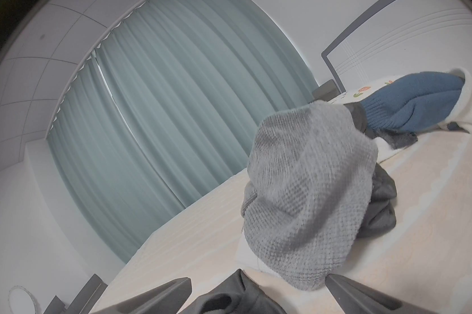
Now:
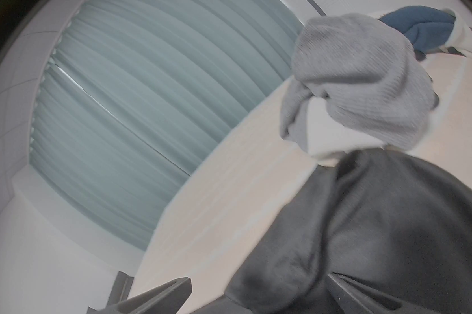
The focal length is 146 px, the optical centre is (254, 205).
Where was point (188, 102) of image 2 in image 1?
[199, 140]
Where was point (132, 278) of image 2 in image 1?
[105, 285]
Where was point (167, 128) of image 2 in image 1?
[175, 158]
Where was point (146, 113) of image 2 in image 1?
[161, 139]
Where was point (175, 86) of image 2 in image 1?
[191, 123]
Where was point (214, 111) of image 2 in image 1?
[221, 154]
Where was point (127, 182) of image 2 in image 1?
[127, 195]
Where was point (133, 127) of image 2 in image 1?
[146, 149]
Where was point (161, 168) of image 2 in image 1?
[161, 193]
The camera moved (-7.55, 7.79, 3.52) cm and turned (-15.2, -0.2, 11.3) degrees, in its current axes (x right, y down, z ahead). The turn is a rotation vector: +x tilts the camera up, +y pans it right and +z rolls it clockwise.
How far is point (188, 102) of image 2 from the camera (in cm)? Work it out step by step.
Match in image 1: (199, 140)
Lens distortion: too large to triangulate
Depth ≈ 94.9 cm
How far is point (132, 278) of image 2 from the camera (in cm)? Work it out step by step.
Match in image 1: (105, 285)
Lens distortion: too large to triangulate
Depth ≈ 150.7 cm
